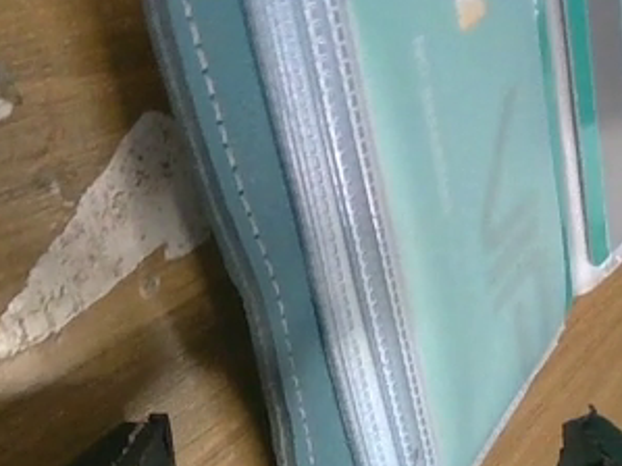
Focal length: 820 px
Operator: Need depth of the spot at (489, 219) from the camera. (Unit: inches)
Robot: Estimated at 5.1 in.
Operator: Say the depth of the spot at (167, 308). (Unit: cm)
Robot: It's 10.0 cm away.
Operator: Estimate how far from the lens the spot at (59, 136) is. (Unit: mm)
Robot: Somewhere near 85 mm.
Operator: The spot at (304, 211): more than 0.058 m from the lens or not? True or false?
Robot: True.
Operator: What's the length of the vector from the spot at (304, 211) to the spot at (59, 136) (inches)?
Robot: Somewhere around 1.2 in.
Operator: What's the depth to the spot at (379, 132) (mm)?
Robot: Maybe 105 mm.
